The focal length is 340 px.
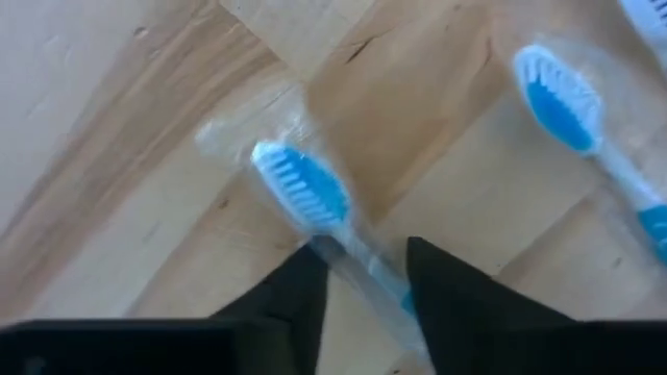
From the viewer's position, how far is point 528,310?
6.0 centimetres

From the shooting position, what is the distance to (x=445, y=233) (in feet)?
0.356

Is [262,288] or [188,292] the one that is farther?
[188,292]

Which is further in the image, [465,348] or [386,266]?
[386,266]

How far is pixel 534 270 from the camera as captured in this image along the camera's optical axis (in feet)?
0.376

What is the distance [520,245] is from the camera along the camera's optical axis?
0.112 metres

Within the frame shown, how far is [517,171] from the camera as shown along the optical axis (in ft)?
0.355

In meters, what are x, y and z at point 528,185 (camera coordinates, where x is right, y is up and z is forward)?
(0.062, 0.002, 0.109)

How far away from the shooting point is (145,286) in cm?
11.5

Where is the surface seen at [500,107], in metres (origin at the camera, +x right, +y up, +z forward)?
(0.052, 0.026, 0.106)

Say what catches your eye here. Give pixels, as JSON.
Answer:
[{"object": "blue-bristled toothbrush", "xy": [302, 188]}]

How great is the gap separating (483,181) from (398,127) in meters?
0.033

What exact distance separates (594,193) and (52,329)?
0.137m

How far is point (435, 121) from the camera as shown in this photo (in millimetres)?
105

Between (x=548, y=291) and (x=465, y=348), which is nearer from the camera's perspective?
(x=465, y=348)

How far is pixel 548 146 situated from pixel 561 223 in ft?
0.087

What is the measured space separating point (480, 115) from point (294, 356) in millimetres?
88

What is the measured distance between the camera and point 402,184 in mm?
106
